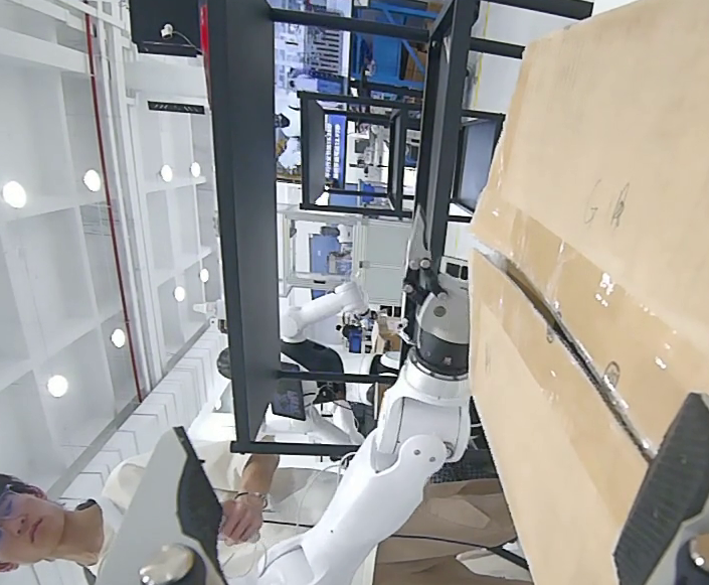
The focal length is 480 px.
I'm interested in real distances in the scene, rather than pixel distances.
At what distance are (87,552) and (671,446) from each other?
1237 mm

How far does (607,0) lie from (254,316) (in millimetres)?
726

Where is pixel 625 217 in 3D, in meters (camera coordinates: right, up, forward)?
(0.082, 0.023, 0.145)

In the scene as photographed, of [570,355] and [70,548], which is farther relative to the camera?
[70,548]

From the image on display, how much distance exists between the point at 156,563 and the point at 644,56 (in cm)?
18.2

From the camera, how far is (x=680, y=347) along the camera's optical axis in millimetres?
107

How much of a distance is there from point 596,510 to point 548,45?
0.216 meters

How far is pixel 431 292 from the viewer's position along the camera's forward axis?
1.557 ft

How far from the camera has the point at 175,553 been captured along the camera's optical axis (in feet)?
0.254

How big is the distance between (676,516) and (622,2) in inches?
23.04

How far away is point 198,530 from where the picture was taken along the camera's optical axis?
0.090 meters

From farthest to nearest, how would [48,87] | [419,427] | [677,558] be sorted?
[48,87] → [419,427] → [677,558]

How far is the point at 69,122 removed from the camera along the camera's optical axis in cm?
540.5

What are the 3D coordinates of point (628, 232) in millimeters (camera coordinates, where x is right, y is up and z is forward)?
(82, 18, 141)

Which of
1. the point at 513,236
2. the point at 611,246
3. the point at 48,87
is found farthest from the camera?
the point at 48,87

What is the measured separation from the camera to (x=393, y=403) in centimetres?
51.4

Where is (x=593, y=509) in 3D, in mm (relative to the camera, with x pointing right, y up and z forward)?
(76, -72, 140)

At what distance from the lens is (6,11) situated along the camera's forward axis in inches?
186.65

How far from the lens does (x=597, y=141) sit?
0.171 metres

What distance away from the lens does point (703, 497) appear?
0.063 metres

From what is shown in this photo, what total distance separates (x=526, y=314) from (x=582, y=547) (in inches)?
4.08

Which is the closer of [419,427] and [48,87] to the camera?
[419,427]

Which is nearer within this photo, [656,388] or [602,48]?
[656,388]
